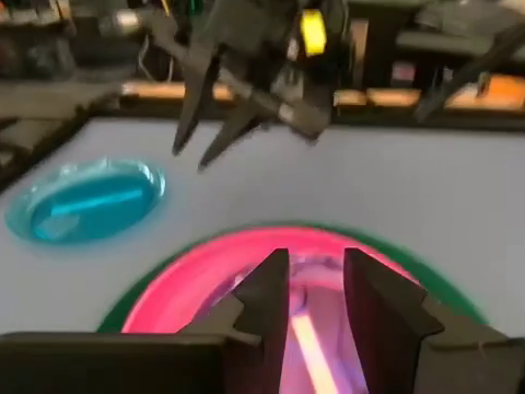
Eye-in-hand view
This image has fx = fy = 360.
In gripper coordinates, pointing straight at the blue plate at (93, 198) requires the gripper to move down.
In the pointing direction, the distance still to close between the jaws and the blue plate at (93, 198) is 11 inches.
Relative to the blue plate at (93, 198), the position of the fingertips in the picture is lower.
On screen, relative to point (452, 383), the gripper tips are higher.
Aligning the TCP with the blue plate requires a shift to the left.
